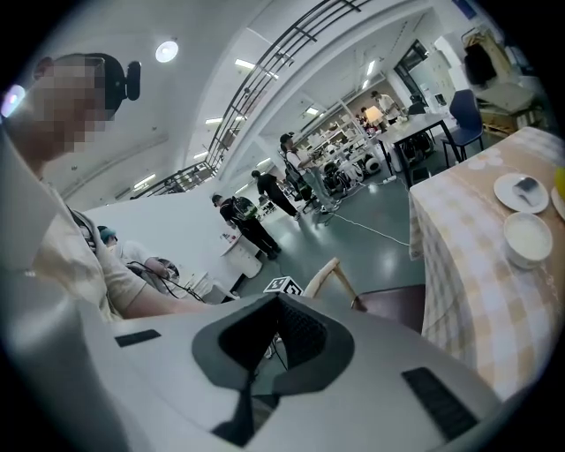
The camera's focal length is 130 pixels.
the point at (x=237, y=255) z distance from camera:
232.8 cm
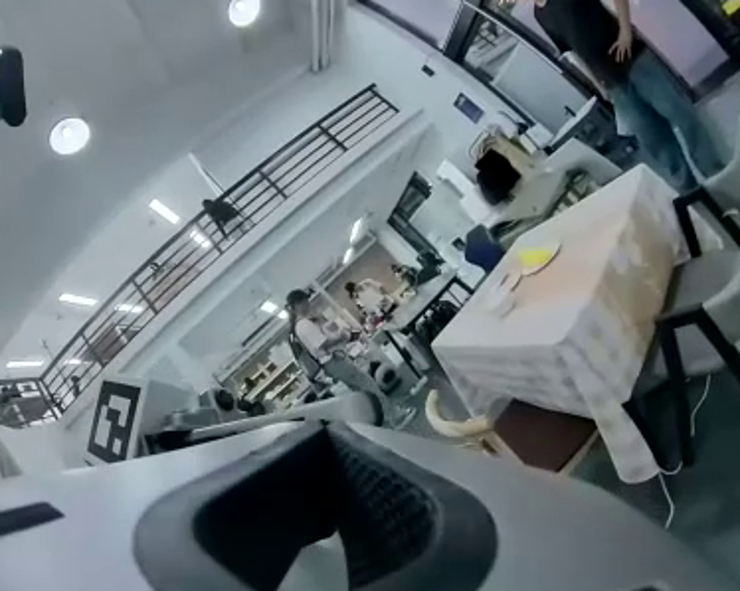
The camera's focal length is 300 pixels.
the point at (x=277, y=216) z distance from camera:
386.3 cm
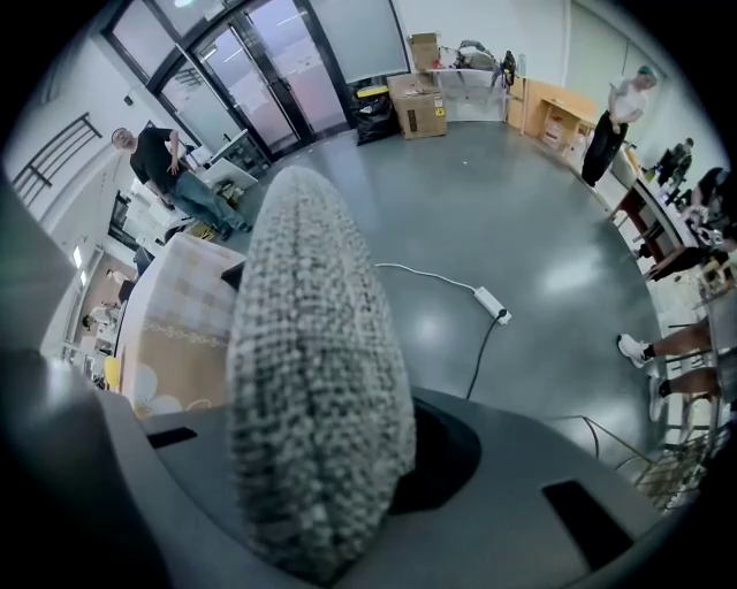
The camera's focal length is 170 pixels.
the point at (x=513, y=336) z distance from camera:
63.5 cm
